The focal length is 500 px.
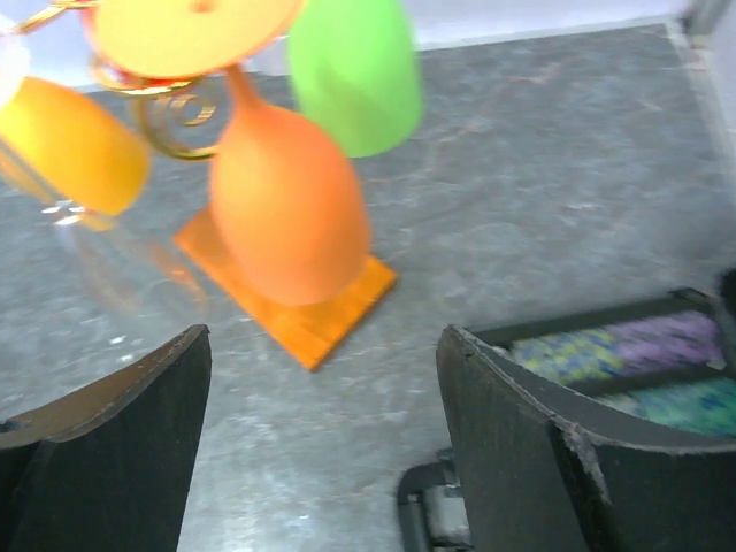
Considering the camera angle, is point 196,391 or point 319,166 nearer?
point 196,391

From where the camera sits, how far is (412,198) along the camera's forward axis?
521 millimetres

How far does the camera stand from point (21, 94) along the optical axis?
0.920ft

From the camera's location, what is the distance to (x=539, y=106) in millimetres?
547

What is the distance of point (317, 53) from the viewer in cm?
27.0

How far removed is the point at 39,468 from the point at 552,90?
595 mm

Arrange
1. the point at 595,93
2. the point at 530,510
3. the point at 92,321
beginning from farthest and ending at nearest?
the point at 595,93, the point at 92,321, the point at 530,510

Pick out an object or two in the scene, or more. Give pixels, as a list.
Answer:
- orange glass (286, 212)

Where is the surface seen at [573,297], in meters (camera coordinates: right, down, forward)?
(0.183, 0.019, 0.461)

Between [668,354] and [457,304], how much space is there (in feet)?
0.55

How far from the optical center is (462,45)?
1.951 feet

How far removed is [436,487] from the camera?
39.0cm

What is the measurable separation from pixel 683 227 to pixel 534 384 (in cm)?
45.7

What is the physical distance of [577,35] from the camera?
581 millimetres

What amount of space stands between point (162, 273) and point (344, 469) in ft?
0.92

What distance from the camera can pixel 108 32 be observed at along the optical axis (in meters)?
0.15

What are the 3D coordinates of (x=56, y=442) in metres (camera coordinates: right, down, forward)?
(-0.041, 0.022, 0.062)

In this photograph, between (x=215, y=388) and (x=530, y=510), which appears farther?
(x=215, y=388)
